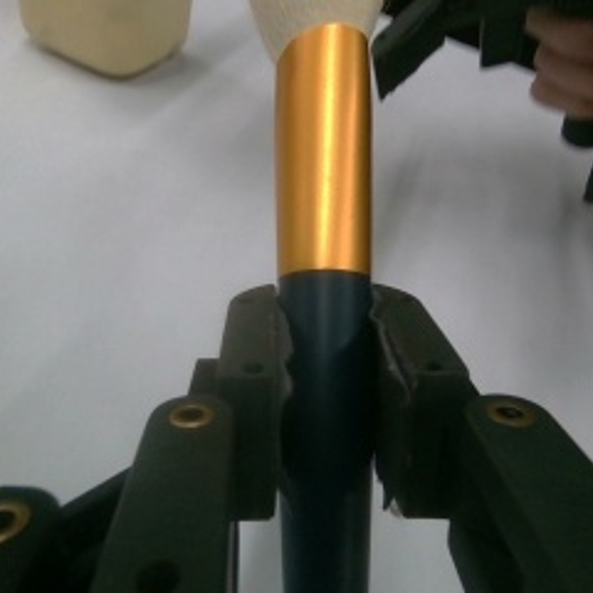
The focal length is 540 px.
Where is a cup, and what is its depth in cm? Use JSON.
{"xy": [105, 28], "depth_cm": 29.0}
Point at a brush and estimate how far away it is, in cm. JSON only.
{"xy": [322, 159], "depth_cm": 8.5}
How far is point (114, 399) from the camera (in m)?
0.178
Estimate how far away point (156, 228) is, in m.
0.238
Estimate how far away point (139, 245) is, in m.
0.228
